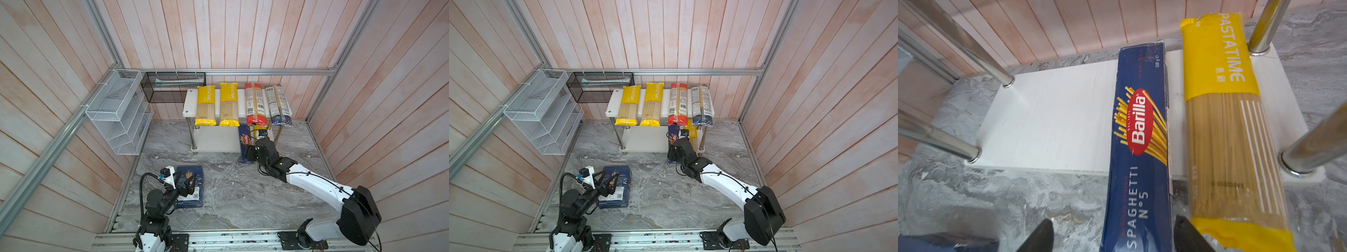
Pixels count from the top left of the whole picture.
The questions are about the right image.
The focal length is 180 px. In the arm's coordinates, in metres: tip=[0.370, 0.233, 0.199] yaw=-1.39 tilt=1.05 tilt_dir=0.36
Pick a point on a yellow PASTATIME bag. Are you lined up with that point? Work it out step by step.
Yellow PASTATIME bag: pixel (1228, 134)
Where the gripper would land if lowered straight down: (1142, 237)
Gap right in the image ≈ 0.098 m
Gap up in the image ≈ 0.089 m
Image right, in the arm's axes = (cos(yaw), sin(yaw)) = (cos(-1.39), sin(-1.39)) = (0.180, -0.984)
Image up, in the arm's axes = (-sin(yaw), cos(yaw)) = (0.984, 0.180)
Move = gap right × image right + gap up × image up = 0.098 × (0.180, -0.984) + 0.089 × (0.984, 0.180) = (0.105, -0.080) m
Target = tip + move = (0.370, 0.233) + (0.105, -0.080) = (0.475, 0.153) m
Distance to move = √(0.105² + (-0.080)²) = 0.132 m
Lined up (within 0.02 m)? 0.132 ≥ 0.02, so no
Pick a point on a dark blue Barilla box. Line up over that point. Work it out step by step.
Dark blue Barilla box: pixel (1139, 149)
Where the gripper would land if lowered straight down: (1142, 237)
Gap right in the image ≈ 0.005 m
Gap up in the image ≈ 0.080 m
Image right, in the arm's axes = (cos(yaw), sin(yaw)) = (cos(-1.39), sin(-1.39)) = (0.180, -0.984)
Image up, in the arm's axes = (-sin(yaw), cos(yaw)) = (0.984, 0.180)
Move = gap right × image right + gap up × image up = 0.005 × (0.180, -0.984) + 0.080 × (0.984, 0.180) = (0.080, 0.009) m
Target = tip + move = (0.370, 0.233) + (0.080, 0.009) = (0.450, 0.242) m
Distance to move = √(0.080² + 0.009²) = 0.081 m
Lined up before the move (within 0.02 m)? 0.081 ≥ 0.02, so no
